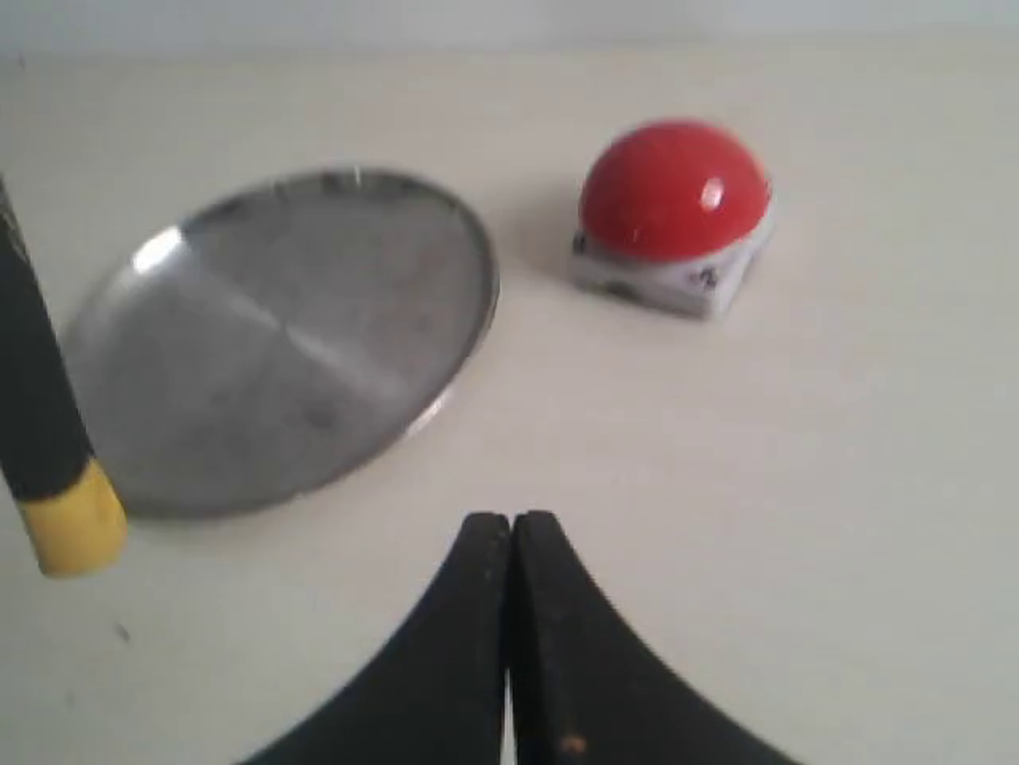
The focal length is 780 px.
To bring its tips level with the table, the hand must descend 7.4 in.
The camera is 11.8 in above the table.
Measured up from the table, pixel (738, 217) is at 1.8 in.
